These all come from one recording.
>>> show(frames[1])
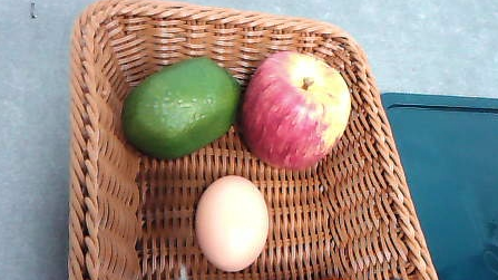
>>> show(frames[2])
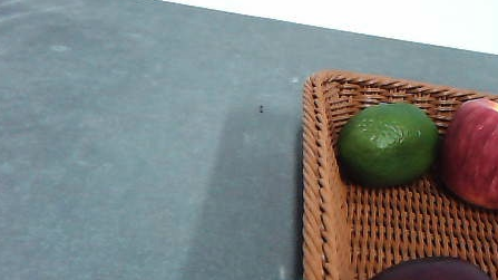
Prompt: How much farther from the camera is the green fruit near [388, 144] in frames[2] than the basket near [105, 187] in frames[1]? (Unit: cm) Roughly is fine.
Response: 6 centimeters.

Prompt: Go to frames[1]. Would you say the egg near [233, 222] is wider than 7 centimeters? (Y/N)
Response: N.

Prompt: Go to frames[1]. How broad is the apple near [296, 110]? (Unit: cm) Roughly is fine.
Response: 7 centimeters.

